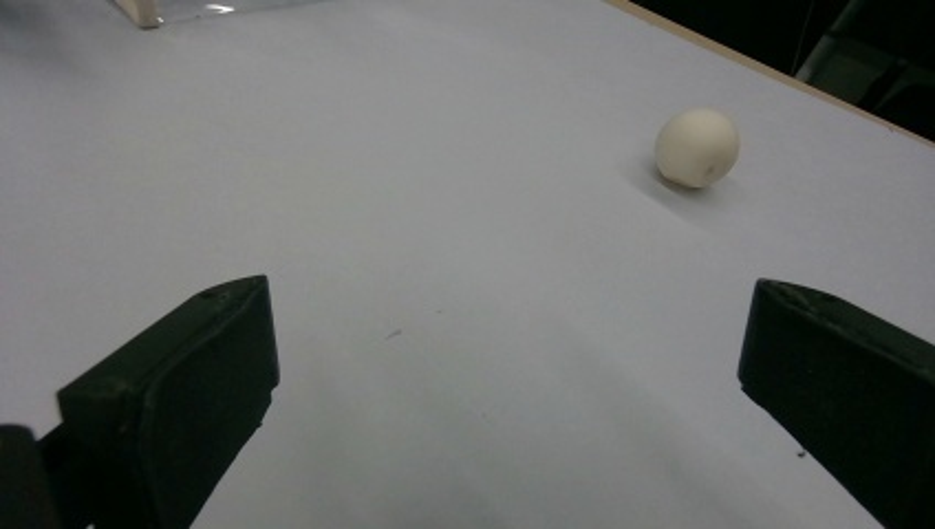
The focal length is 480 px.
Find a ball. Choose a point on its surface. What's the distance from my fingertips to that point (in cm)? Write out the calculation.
Where the fingertips would meet: pixel (504, 291), depth ≈ 11.2 cm
Ball: pixel (695, 146), depth ≈ 23.3 cm
Forward = object depth − fingertip depth = 23.3 − 11.2 = 12.1 cm
Right of the fingertips ≈ 10.3 cm
Down from the fingertips ≈ -6.4 cm
Distance = √(forward² + right² + down²) = √(12.1² + 10.3² + (-6.4)²) = 17.1 cm
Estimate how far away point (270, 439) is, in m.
0.136
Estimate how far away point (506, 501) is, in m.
0.135
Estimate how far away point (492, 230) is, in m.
0.209
